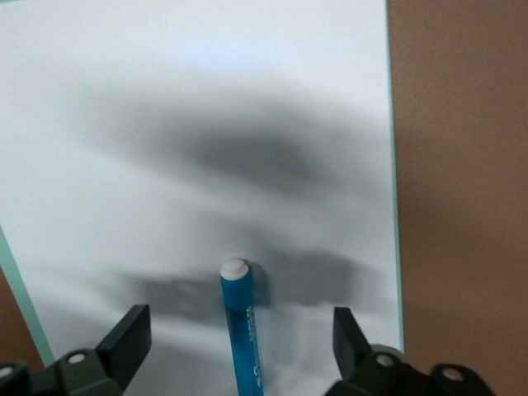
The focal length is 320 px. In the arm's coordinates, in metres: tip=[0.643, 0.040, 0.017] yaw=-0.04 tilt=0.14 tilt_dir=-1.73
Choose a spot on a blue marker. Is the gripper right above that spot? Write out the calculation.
Blue marker: at (241, 331)
Where the gripper would land: (245, 309)
Error right in the picture: about -0.002 m
Error up in the picture: about -0.014 m
Picture right, in the arm's axes = (cos(yaw), sin(yaw)) = (cos(-0.04), sin(-0.04)) = (0.999, -0.040)
Picture up, in the arm's axes = (-sin(yaw), cos(yaw)) = (0.040, 0.999)
Move = error right * picture right + error up * picture up = -0.002 * (0.999, -0.040) + (-0.014) * (0.040, 0.999) = (-0.003, -0.014) m
New position = tip + move = (0.643, 0.040) + (-0.003, -0.014) = (0.640, 0.026) m
Distance to move = sqrt((-0.003)^2 + (-0.014)^2) = 0.014 m
Lined up (within 0.02 m)? 0.014 < 0.02, so yes
